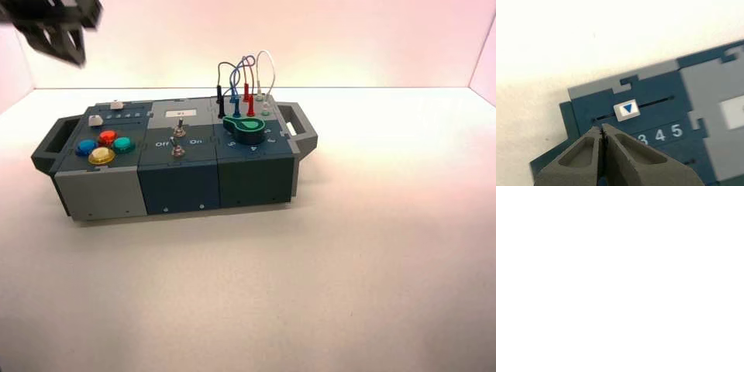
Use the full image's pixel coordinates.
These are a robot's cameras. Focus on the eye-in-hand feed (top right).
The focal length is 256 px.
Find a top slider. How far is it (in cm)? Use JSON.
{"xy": [627, 109], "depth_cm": 21.7}
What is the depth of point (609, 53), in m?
0.319
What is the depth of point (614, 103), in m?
0.221
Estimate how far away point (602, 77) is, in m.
0.315
